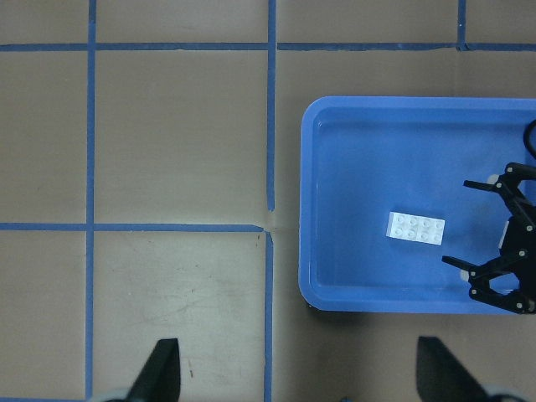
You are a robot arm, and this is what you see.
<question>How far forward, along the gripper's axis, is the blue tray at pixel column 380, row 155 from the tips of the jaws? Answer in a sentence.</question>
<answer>Along the tool axis, the blue tray at pixel column 380, row 155 sits beyond the tool tip by 0.359 m.</answer>
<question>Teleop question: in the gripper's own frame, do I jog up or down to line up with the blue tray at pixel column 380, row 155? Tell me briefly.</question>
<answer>Move the gripper up.</answer>
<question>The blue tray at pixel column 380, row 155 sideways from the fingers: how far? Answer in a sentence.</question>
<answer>Taken left-right from the claw, the blue tray at pixel column 380, row 155 is located 0.129 m to the right.</answer>
